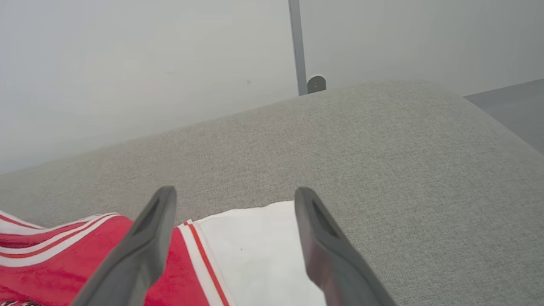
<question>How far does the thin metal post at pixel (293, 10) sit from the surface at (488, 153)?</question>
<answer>41.1cm.</answer>
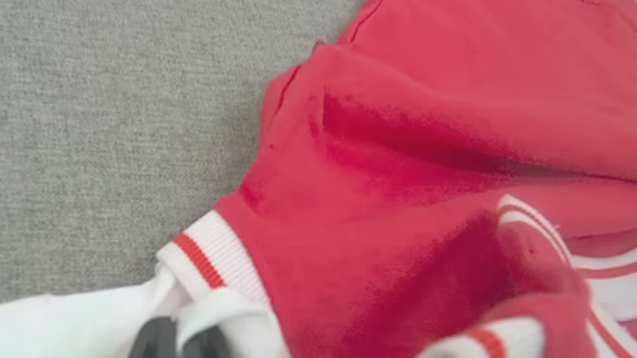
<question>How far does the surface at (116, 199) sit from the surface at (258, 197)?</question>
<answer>3.6cm.</answer>
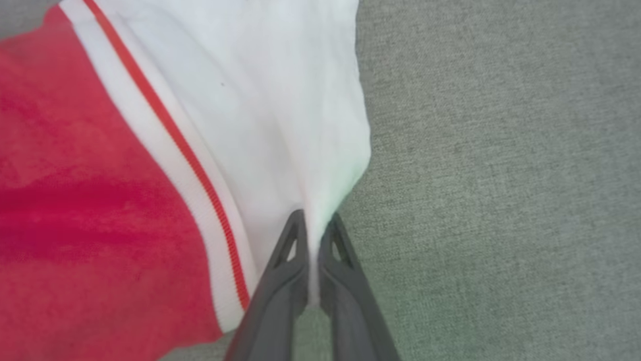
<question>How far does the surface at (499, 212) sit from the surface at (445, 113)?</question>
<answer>4.5cm.</answer>
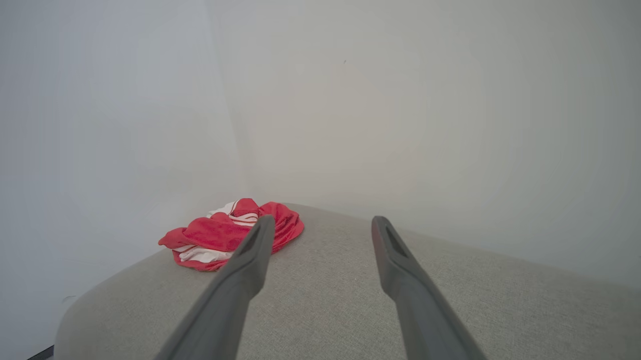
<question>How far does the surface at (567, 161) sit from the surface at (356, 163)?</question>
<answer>42.5cm.</answer>
